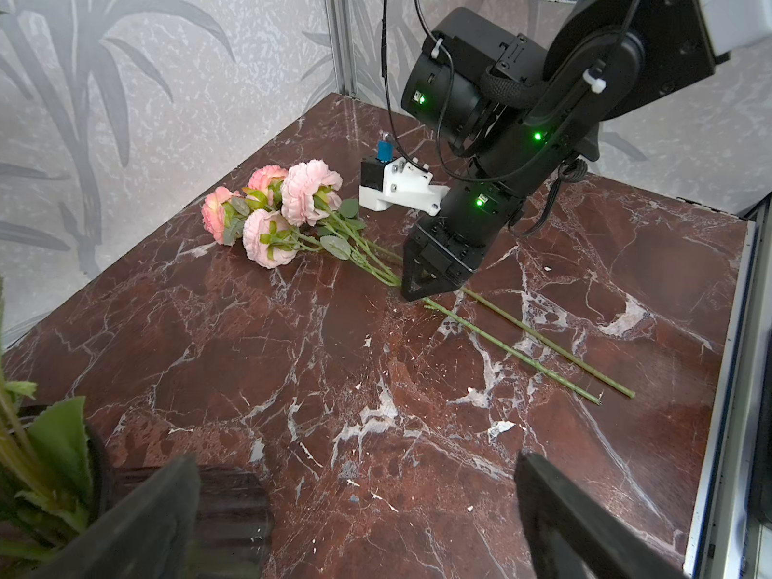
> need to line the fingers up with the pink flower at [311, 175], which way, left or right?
Left.
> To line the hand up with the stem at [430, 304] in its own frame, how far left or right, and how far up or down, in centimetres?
Right 8.9 cm / down 10.5 cm.
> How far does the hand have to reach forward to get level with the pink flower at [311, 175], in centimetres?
33.1 cm.
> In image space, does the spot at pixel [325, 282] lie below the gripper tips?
No.
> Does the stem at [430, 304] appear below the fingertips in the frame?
No.
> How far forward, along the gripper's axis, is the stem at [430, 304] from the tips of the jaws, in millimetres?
276 mm.
